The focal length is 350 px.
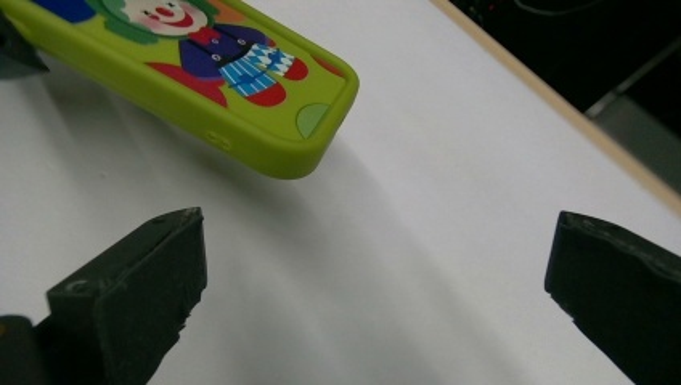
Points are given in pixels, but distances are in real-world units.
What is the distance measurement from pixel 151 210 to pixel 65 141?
0.052 meters

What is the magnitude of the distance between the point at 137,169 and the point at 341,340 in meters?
0.121

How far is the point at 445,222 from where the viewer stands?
8.15 inches

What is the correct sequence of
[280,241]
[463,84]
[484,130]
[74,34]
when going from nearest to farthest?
[74,34], [280,241], [484,130], [463,84]

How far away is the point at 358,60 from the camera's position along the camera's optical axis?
275mm

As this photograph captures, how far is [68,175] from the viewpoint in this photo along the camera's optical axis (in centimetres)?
14.9

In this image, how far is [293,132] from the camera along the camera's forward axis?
0.377 feet

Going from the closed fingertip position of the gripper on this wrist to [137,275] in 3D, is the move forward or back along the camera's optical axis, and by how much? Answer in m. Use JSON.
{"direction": "back", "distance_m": 0.054}

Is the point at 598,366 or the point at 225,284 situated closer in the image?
the point at 225,284

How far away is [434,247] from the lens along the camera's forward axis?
0.193m

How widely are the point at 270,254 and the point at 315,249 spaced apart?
22 millimetres

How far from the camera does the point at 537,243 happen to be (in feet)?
0.735

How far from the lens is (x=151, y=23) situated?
121 millimetres

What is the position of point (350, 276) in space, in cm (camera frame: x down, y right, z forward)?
(4.0, 0.5, 16.6)

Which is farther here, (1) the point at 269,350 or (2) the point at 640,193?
(2) the point at 640,193

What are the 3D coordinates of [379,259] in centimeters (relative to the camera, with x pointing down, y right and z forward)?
(3.4, 2.0, 17.7)

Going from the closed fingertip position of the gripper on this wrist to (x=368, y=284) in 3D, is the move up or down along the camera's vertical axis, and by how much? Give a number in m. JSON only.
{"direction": "down", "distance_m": 0.038}

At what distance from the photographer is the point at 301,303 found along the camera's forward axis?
151 mm

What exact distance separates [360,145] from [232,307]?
0.123 m

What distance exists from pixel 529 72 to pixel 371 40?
0.808 feet

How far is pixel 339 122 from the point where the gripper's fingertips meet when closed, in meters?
0.038

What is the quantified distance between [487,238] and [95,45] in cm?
20.8

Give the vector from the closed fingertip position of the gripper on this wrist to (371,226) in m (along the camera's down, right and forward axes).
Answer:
(0.012, 0.008, 0.074)

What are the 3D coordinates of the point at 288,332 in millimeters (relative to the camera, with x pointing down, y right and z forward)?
(58, -21, 143)

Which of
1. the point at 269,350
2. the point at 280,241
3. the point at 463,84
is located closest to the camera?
the point at 269,350

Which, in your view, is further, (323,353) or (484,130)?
(484,130)

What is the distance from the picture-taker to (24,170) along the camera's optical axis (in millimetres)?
144
